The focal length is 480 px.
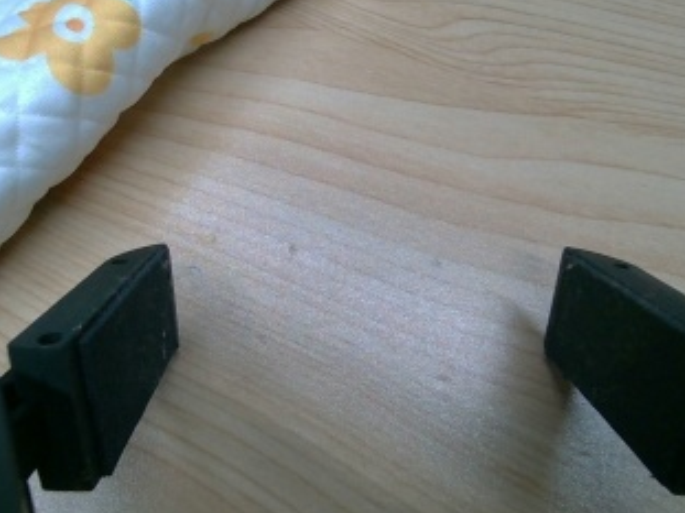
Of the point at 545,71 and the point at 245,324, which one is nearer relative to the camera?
the point at 245,324

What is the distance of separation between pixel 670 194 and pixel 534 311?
0.165ft

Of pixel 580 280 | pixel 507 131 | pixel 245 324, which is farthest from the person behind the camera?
pixel 507 131

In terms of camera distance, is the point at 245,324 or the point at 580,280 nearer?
the point at 580,280

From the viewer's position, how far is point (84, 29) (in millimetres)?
102

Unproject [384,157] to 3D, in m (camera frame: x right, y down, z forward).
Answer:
(0.011, -0.025, 0.123)

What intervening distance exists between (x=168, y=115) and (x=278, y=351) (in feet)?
0.236

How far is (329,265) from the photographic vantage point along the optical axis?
0.109 metres

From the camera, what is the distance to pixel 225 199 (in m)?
0.116

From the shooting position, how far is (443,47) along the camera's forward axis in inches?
5.58

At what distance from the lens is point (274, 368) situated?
0.098 m

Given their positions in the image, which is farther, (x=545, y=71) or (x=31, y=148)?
(x=545, y=71)

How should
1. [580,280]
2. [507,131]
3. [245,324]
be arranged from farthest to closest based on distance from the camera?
1. [507,131]
2. [245,324]
3. [580,280]

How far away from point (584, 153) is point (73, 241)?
0.422 ft

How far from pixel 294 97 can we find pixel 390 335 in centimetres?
7.1

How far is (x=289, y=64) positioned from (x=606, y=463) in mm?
123

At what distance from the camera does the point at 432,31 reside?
0.475ft

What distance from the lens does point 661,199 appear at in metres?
0.120

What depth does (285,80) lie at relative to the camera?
134 millimetres

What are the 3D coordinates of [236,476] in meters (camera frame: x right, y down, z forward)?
(-0.020, 0.041, 0.089)

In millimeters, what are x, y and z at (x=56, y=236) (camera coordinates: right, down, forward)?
(-67, -5, 109)

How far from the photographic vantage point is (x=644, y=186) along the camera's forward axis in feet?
0.400

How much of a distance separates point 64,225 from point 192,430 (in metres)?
0.058
